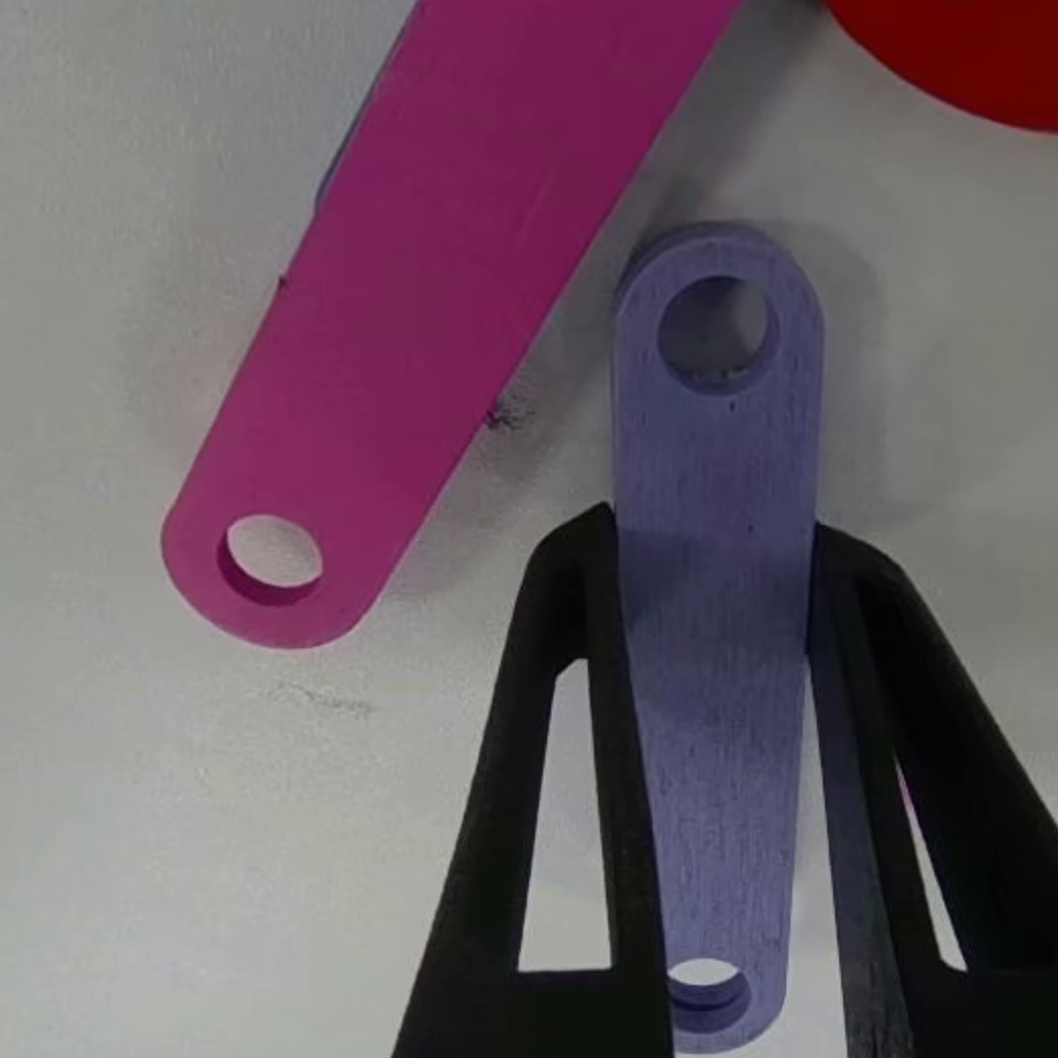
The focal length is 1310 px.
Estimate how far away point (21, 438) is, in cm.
12.6
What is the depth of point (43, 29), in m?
0.106
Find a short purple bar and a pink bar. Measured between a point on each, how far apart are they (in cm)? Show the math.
Short purple bar: at (712, 398), depth ≈ 11.2 cm
Pink bar: at (473, 236), depth ≈ 10.2 cm
Offset across the image ≈ 2.2 cm
Depth offset = 11.2 - 10.2 = 1.0 cm
Distance = sqrt(offset across the image^2 + depth offset^2) = sqrt(2.2^2 + 1.0^2) = 2.4 cm
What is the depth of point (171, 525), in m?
0.117
